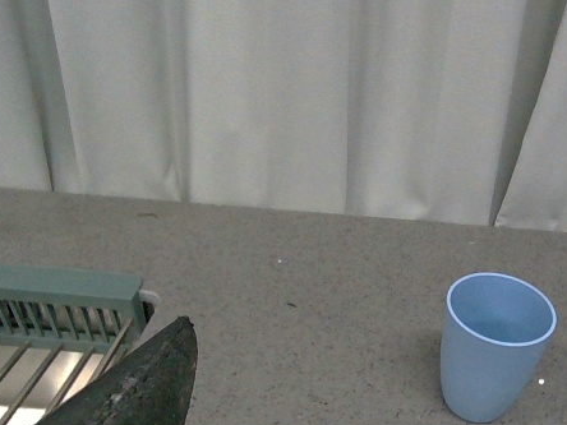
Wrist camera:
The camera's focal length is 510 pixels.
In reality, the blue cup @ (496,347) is 7 centimeters wide.
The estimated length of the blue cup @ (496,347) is 12 centimeters.
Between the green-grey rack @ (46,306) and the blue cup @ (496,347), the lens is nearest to the blue cup.
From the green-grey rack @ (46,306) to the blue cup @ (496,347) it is 43 centimeters.
